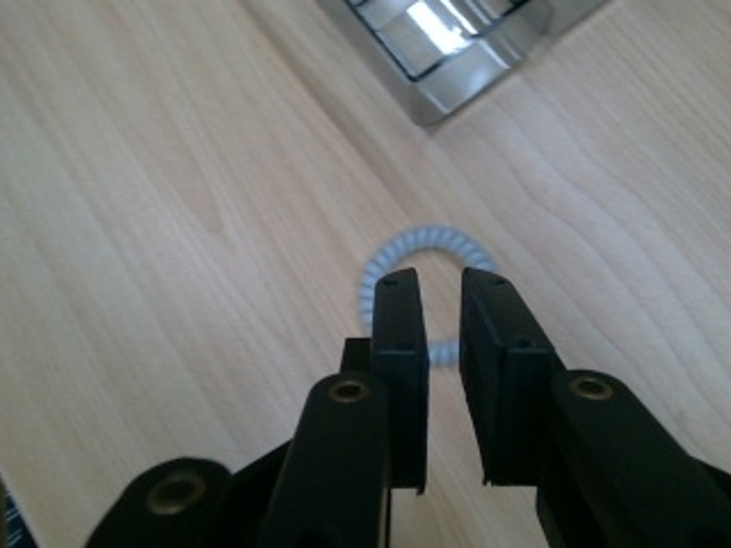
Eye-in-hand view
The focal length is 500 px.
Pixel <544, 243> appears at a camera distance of 7.2 inches.
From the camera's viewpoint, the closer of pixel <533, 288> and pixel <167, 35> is pixel <533, 288>.
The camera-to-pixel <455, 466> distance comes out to 7.0 inches.
